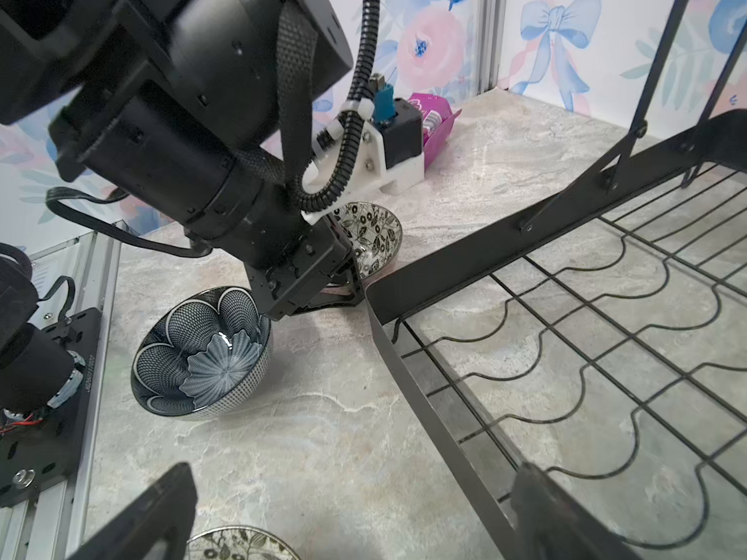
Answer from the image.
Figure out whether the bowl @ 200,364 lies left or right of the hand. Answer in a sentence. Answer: For alignment with the bowl @ 200,364, the direction of travel is left.
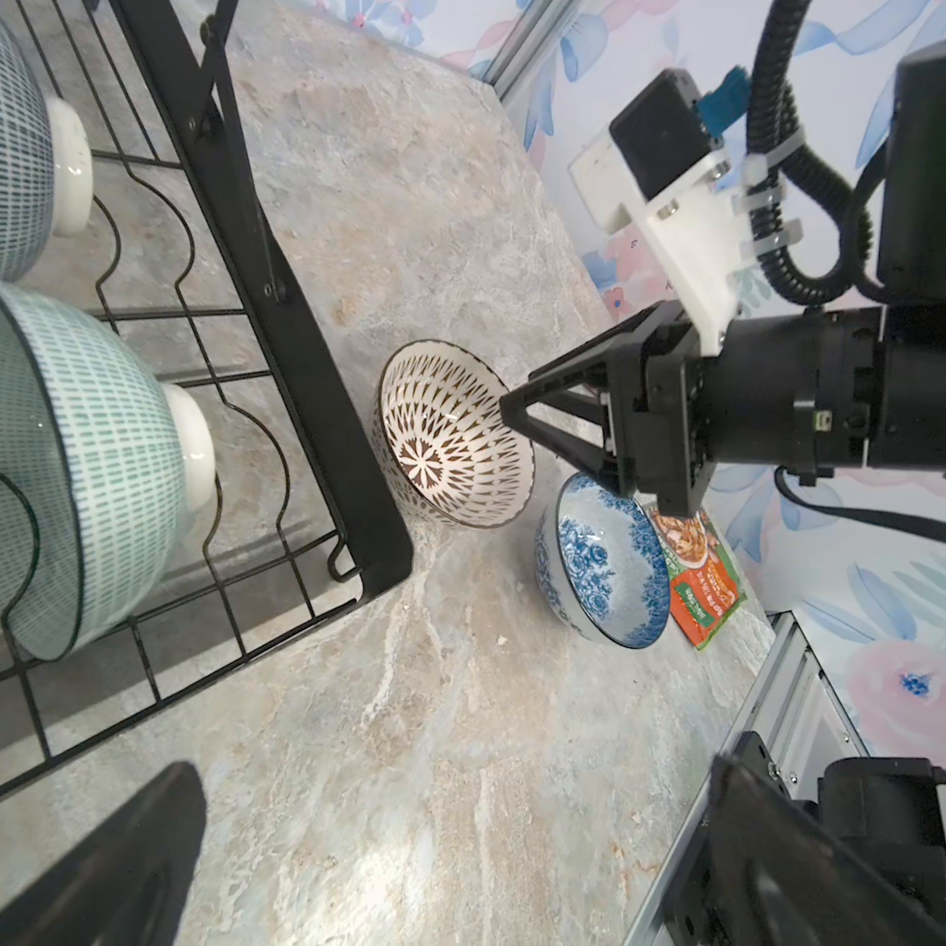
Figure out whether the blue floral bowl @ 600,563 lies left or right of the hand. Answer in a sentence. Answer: For alignment with the blue floral bowl @ 600,563, the direction of travel is right.
